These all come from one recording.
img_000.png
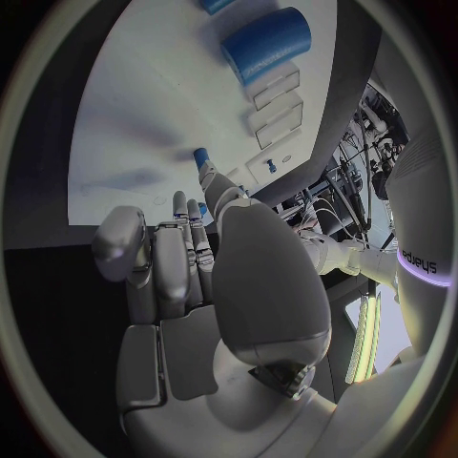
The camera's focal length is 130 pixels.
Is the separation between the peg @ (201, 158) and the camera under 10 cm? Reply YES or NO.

NO

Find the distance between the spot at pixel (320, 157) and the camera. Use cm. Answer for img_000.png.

32.4 cm

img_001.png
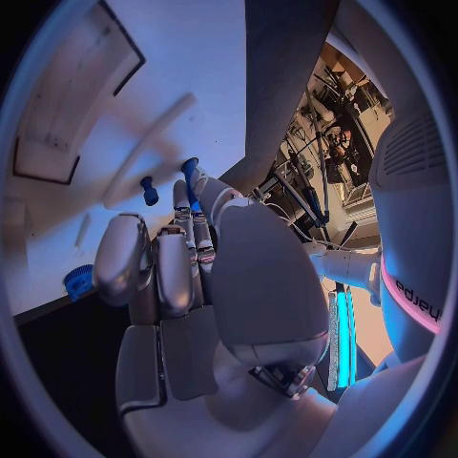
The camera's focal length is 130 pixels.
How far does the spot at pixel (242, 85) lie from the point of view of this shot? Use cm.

9.2 cm

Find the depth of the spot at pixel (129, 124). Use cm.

6.0 cm

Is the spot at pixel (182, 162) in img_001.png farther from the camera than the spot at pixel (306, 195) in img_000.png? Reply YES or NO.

NO

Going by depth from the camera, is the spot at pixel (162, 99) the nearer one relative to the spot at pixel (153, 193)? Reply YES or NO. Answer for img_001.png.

YES

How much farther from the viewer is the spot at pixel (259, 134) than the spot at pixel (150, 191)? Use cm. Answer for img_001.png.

9.6 cm

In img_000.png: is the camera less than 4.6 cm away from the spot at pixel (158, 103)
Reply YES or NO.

NO

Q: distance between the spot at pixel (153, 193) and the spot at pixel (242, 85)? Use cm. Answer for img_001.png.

11.7 cm

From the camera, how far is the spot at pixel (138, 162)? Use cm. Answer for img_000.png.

11.9 cm

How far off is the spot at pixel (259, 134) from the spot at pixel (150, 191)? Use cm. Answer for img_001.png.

19.3 cm

